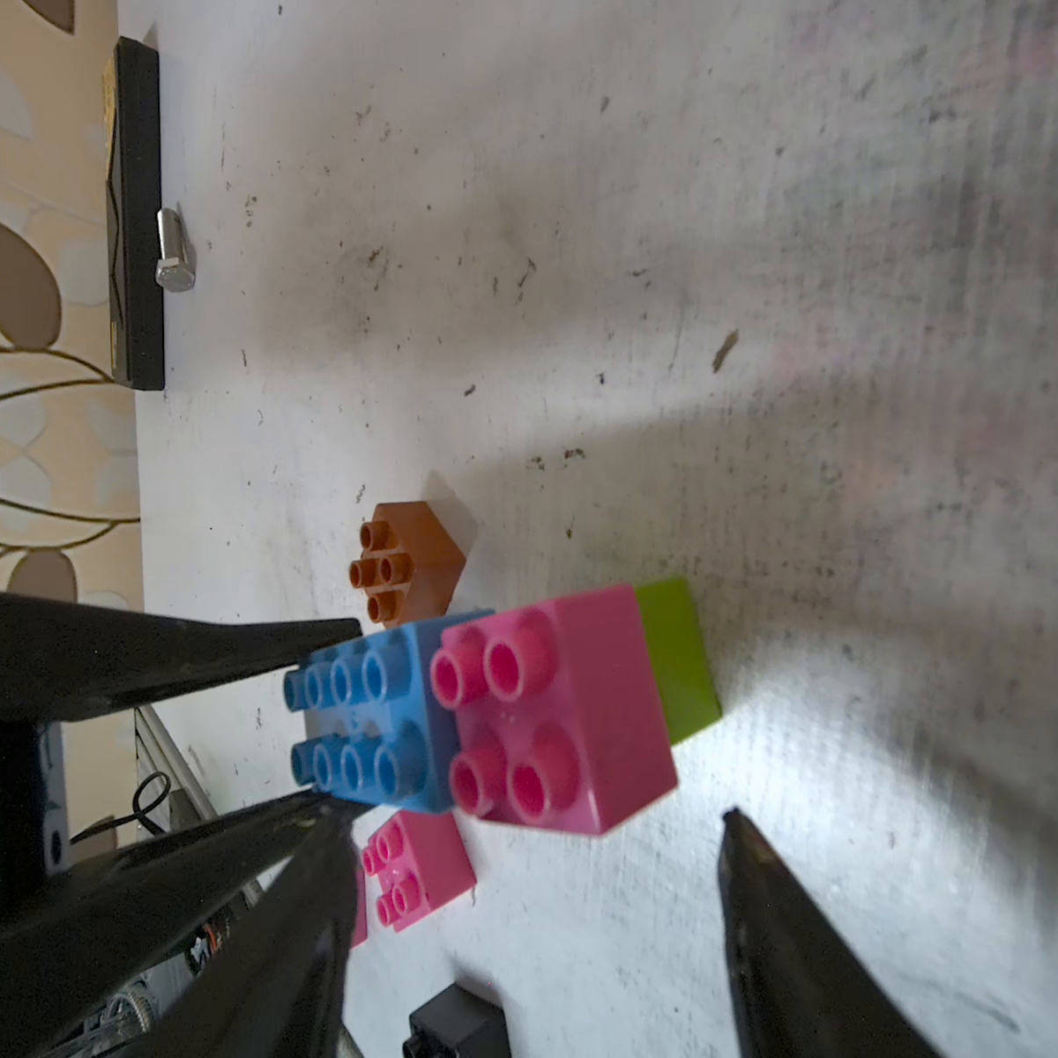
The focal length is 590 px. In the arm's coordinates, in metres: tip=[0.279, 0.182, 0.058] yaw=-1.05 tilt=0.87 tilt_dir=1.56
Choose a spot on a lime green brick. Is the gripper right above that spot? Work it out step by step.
Lime green brick: at (678, 659)
Spot straight below the gripper: (712, 750)
Gap right in the image ~ -0.003 m
Gap up in the image ~ 0.020 m
Image right, in the arm's axes = (cos(yaw), sin(yaw)) = (cos(-1.05), sin(-1.05)) = (0.498, -0.867)
Image up, in the arm's axes = (-sin(yaw), cos(yaw)) = (0.867, 0.498)
Move = gap right * image right + gap up * image up = -0.003 * (0.498, -0.867) + 0.020 * (0.867, 0.498) = (0.016, 0.013) m
New position = tip + move = (0.279, 0.182) + (0.016, 0.013) = (0.295, 0.195) m
Distance to move = sqrt(0.016**2 + 0.013**2) = 0.021 m
Lined up (within 0.02 m)? 0.021 >= 0.02, so no
